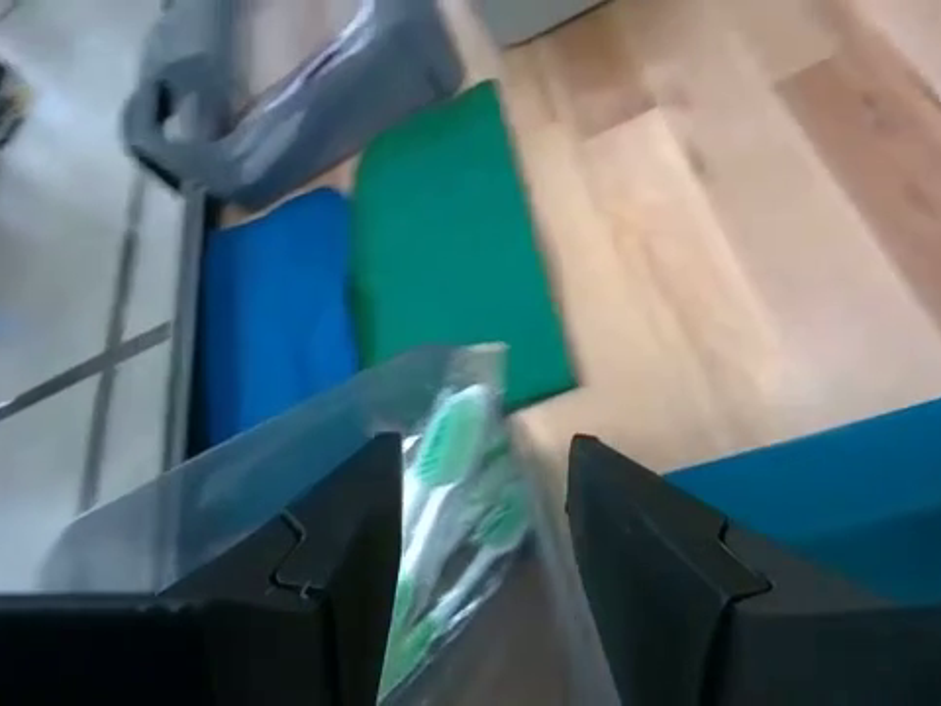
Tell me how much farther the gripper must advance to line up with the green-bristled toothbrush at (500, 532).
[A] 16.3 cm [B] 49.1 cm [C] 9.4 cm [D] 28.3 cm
C
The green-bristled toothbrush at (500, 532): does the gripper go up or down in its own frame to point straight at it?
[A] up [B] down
B
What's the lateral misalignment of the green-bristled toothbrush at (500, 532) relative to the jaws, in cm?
1.0 cm right.
